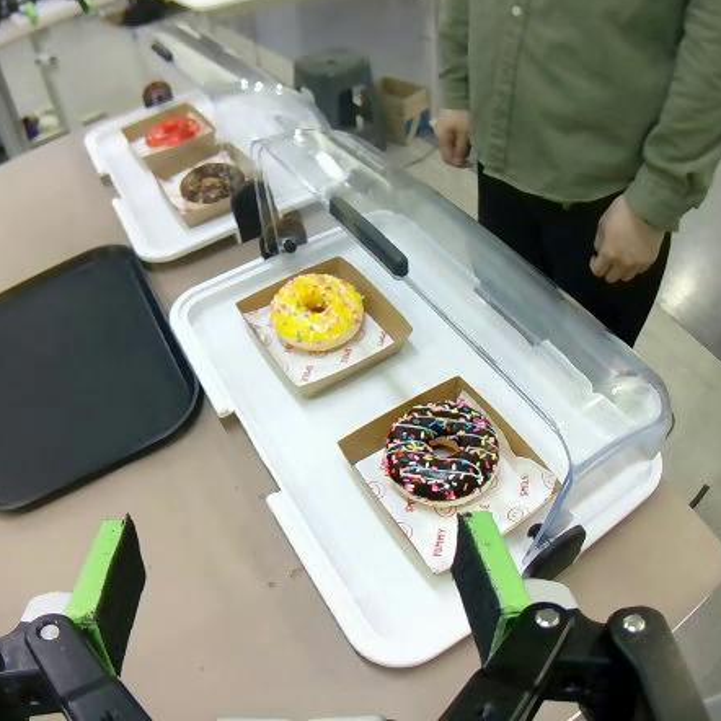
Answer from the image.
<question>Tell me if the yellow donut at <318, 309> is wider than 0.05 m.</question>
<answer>Yes</answer>
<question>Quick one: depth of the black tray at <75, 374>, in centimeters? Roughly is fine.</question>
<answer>The camera is 61 cm from the black tray at <75, 374>.</answer>
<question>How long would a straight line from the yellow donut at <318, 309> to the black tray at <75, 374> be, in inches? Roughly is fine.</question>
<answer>Roughly 11 in in a straight line.</answer>
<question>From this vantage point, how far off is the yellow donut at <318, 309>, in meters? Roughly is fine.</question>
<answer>It's 0.60 m away.</answer>
